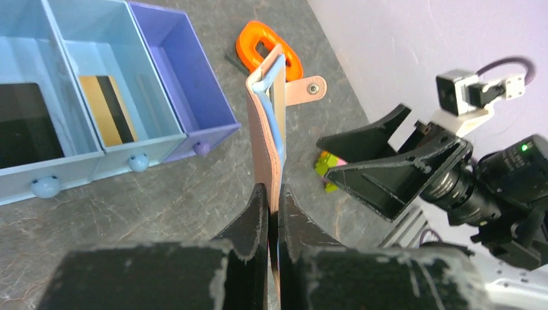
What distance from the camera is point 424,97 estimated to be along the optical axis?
69.5 centimetres

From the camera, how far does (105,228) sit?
0.269 metres

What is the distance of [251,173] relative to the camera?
414 mm

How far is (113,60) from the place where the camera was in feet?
1.095

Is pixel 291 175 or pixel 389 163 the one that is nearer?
pixel 389 163

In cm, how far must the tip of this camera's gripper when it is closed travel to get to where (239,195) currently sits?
24.5

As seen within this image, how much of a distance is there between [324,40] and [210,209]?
60.5 cm

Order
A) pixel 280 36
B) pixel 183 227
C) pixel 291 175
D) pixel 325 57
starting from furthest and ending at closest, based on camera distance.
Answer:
pixel 325 57 → pixel 280 36 → pixel 291 175 → pixel 183 227

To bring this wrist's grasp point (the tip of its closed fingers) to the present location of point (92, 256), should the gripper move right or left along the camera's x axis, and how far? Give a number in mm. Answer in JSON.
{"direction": "left", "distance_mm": 20}

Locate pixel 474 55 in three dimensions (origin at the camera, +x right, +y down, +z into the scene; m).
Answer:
(0.432, -0.223, 0.611)

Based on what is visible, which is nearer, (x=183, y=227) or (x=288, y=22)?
(x=183, y=227)

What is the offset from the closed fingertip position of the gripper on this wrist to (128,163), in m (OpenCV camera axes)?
(-0.144, -0.011, 0.121)

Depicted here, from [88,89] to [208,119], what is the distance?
13.4cm

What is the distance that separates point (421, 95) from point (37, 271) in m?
0.770

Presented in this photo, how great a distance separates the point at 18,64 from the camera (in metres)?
0.269

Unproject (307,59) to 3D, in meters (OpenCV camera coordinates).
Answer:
(0.068, -0.229, 0.661)

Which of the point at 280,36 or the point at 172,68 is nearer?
the point at 172,68

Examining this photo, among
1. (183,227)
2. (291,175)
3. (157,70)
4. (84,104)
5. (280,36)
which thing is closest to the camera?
(84,104)

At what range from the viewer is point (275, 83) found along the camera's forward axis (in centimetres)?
17.3

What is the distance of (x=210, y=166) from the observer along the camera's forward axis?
37.3 centimetres

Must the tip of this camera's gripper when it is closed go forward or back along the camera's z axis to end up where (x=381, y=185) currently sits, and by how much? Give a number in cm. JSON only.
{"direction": "forward", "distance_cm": 12.1}

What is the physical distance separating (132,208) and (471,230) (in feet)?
2.470

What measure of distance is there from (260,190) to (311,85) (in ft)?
0.490

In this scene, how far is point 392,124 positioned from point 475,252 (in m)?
0.279

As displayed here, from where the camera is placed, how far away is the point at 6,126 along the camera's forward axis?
24.4cm

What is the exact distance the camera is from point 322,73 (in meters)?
0.684

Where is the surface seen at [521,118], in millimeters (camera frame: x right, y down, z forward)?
(509, -78, 580)
